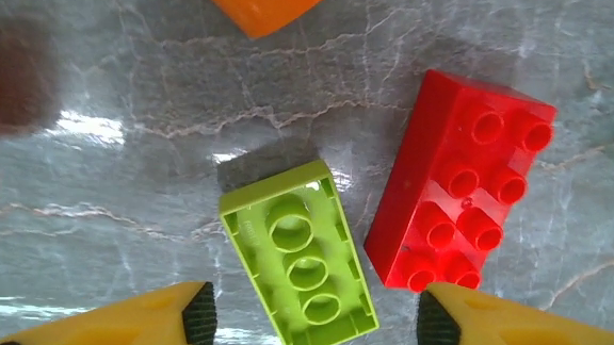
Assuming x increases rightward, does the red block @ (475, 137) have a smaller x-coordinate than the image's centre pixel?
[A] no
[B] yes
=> [A] no
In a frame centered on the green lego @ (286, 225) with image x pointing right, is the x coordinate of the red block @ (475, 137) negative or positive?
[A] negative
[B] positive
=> [B] positive
